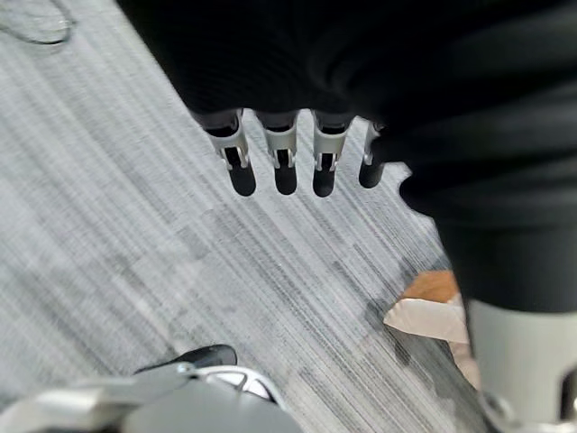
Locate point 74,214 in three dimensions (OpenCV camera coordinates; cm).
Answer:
(-39.7, -1.9, 48.9)

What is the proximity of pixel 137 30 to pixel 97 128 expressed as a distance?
0.57 metres

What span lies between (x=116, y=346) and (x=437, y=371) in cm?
67.9

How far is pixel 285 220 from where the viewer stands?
590 millimetres

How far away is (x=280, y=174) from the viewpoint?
0.20m

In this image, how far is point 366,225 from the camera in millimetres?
639

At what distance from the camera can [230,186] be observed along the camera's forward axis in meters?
0.57

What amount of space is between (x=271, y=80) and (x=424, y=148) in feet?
0.15

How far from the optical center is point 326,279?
1.963 ft

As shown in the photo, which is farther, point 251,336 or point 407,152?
point 251,336

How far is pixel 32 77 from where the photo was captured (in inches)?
19.43

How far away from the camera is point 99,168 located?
1.665 feet

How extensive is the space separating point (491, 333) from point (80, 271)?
60.0 centimetres

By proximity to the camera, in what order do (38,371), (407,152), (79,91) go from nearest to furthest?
1. (407,152)
2. (38,371)
3. (79,91)

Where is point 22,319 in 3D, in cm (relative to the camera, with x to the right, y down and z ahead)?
(-45.6, 15.8, 45.0)

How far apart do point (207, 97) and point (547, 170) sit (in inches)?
3.42

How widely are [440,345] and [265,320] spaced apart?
1.394 ft

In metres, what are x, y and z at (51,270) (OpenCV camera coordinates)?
(-0.422, 0.078, 0.471)

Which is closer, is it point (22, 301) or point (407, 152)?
point (407, 152)

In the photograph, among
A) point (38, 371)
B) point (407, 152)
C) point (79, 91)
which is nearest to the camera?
point (407, 152)

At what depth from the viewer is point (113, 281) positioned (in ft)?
1.62

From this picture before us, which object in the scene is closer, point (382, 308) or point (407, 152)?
point (407, 152)

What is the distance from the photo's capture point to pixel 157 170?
0.53 metres
